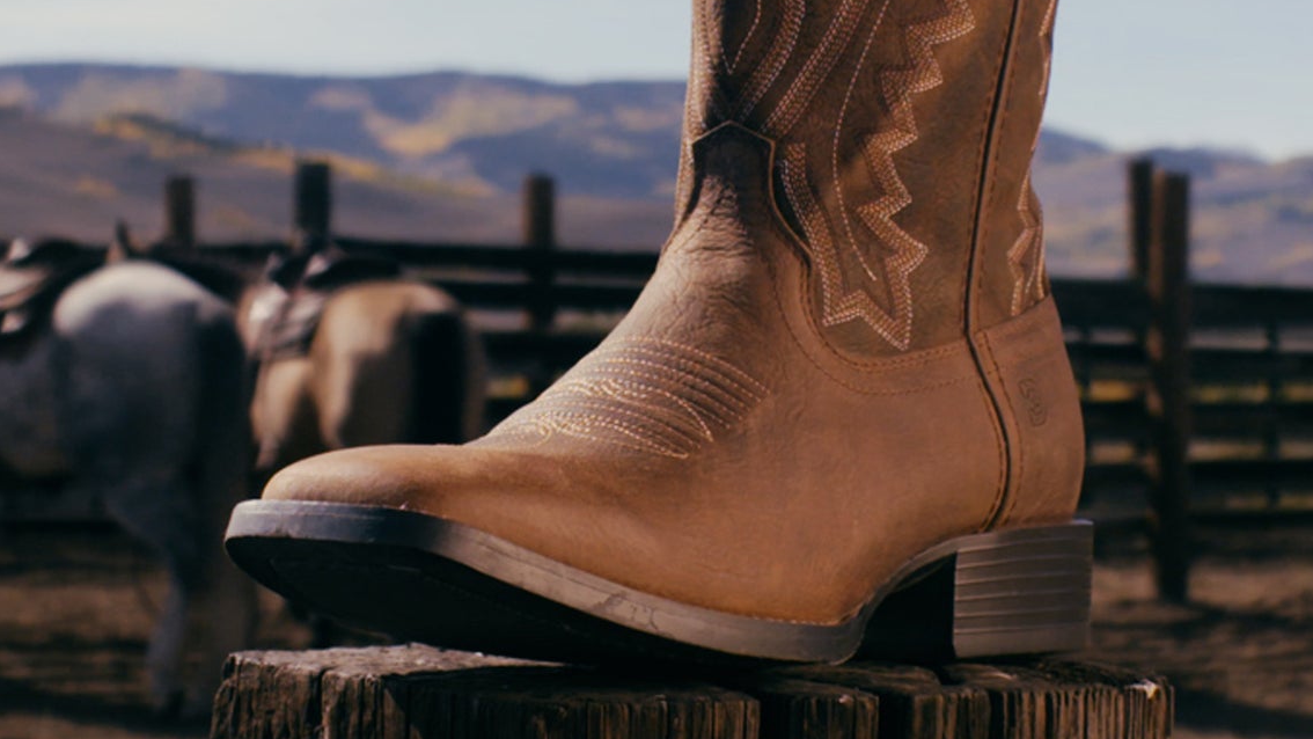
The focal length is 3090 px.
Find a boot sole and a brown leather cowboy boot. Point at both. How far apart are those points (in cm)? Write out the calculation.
Boot sole: pixel (651, 627), depth ≈ 97.6 cm
Brown leather cowboy boot: pixel (806, 188), depth ≈ 105.2 cm
Difference across the image ≈ 14.6 cm
Depth difference = 105.2 - 97.6 = 7.6 cm
Distance = sqrt(difference across the image^2 + depth difference^2) = sqrt(14.6^2 + 7.6^2) = 16.5 cm
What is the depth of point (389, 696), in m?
0.939
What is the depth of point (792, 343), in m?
1.041
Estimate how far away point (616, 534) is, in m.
0.976
